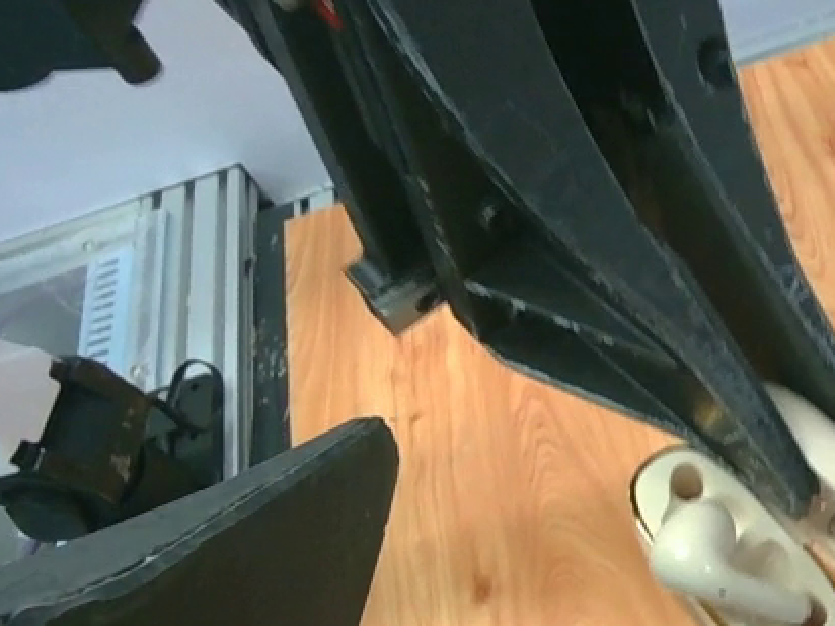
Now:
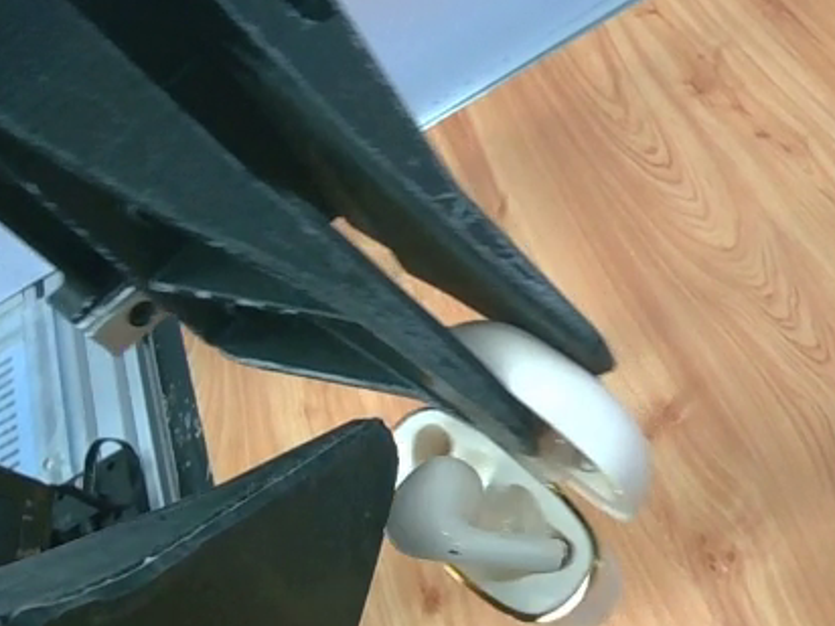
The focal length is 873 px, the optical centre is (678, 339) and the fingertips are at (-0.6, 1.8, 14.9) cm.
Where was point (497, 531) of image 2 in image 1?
[755, 580]
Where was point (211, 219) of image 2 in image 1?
[603, 255]
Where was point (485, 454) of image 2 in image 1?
[745, 506]
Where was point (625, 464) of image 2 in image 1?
out of view
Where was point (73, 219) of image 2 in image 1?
[438, 217]
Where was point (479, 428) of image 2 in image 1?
[743, 481]
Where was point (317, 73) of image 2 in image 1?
[706, 137]
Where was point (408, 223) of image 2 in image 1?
[742, 286]
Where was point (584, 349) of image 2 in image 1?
out of view
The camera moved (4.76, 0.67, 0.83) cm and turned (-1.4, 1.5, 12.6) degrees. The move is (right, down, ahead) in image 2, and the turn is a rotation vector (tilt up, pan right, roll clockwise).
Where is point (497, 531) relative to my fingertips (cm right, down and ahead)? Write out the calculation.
Same point in image 1: (755, 580)
Lens distortion: small
With the camera's turn undone = (755, 580) rotated by (1.4, -1.5, -12.6) degrees = (780, 537)
Disparity in x = 780 - 497 = 283 px
Pixels from centre = 780 - 678 = 102 px
Depth = (focal length × move right - pixels from centre × move ahead) / disparity = (873 × 4.76 - 102 × 0.83) / 283 = (4155.48 - 84.66) / 283 = 4070.82 / 283 = 14.4 cm
Right of the camera = (x - centre x) × depth / focal length = (497 - 678) × 14.4 / 873 = -3.0 cm
Down from the camera = (y - centre y) × depth / focal length = (531 - 339) × 14.4 / 873 = 3.2 cm
From the fingertips = (right, down, depth) - fingertips = (-3.0, 3.2, 14.4) - (-0.6, 1.8, 14.9) = (-2.4, 1.4, -0.5) cm
Between the fingers? maybe
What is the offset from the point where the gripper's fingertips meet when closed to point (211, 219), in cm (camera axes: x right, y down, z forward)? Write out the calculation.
Same point in image 1: (603, 255)
Lens distortion: small
With the camera's turn undone = (603, 255) rotated by (1.4, -1.5, -12.6) degrees = (561, 254)
Disparity in x = 561 - 211 = 350 px
Pixels from centre = 561 - 678 = -117 px
Depth = (focal length × move right - pixels from centre × move ahead) / disparity = (873 × 4.76 - (-117) × 0.83) / 350 = (4155.48 - (-97.11)) / 350 = 4252.59 / 350 = 12.2 cm
Right of the camera = (x - centre x) × depth / focal length = (211 - 678) × 12.2 / 873 = -6.5 cm
Down from the camera = (y - centre y) × depth / focal length = (219 - 339) × 12.2 / 873 = -1.7 cm
From the fingertips = (right, down, depth) - fingertips = (-6.5, -1.7, 12.2) - (-0.6, 1.8, 14.9) = (-5.9, -3.5, -2.7) cm
Between the fingers? no
